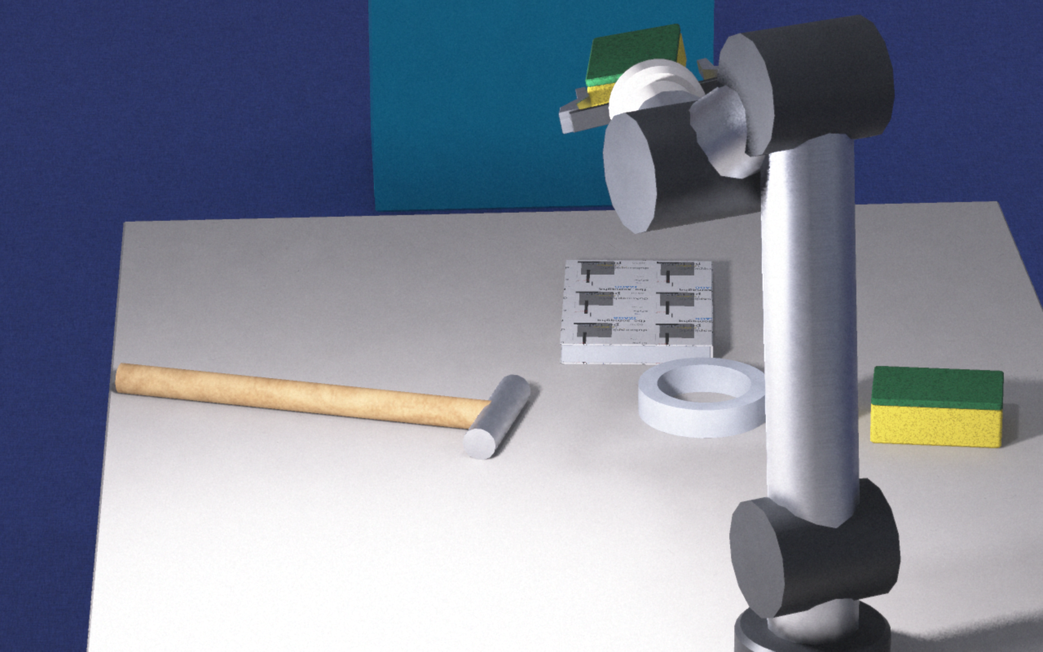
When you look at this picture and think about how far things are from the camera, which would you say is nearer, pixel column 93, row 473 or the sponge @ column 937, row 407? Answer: sponge @ column 937, row 407
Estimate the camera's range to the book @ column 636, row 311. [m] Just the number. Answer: 3.70
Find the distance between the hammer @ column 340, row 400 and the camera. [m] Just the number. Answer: 3.53
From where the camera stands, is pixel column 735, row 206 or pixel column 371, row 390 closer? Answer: pixel column 735, row 206
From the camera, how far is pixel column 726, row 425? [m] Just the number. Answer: 3.50
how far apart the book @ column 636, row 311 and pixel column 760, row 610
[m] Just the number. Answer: 0.65
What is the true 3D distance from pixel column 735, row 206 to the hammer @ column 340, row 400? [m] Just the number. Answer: 0.60
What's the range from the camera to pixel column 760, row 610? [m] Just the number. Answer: 3.09
